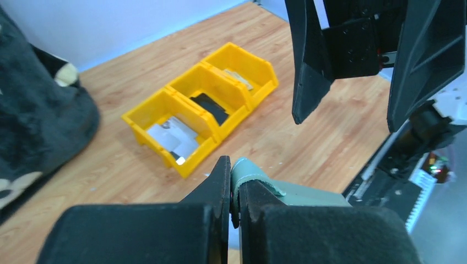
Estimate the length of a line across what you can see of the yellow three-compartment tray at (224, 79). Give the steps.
Real size ≈ 18.3 cm
Edge pixels: (178, 77), (232, 130)
Size in pixels = √((232 - 178)² + (130 - 77)²) = 76 px
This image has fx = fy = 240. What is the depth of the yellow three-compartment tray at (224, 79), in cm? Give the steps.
Depth = focal length × real size / size in pixels = 240 × 18.3 / 76 = 57.8 cm
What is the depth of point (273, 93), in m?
0.669
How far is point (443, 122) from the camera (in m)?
0.455
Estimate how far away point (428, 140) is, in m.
0.491
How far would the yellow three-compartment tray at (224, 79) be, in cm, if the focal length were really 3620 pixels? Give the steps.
Depth = focal length × real size / size in pixels = 3620 × 18.3 / 76 = 871.7 cm
